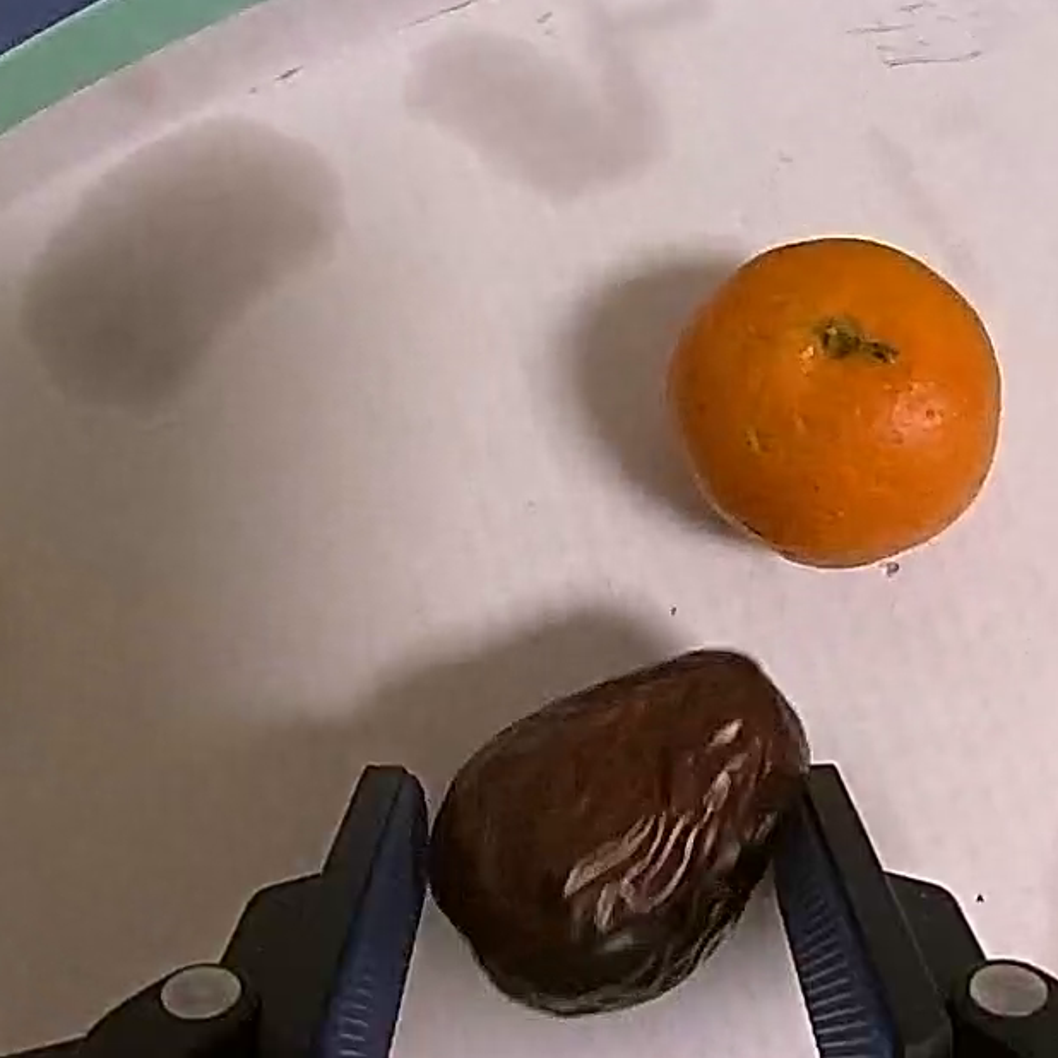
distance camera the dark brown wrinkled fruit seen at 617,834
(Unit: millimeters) 103 millimeters.
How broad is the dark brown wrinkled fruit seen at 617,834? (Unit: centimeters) 4.3 centimeters.
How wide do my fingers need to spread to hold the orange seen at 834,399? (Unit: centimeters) 3.7 centimeters.
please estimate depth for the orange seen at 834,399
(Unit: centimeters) 10.7 centimeters.
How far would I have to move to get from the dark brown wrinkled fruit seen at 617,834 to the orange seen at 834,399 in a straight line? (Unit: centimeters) 5.0 centimeters.
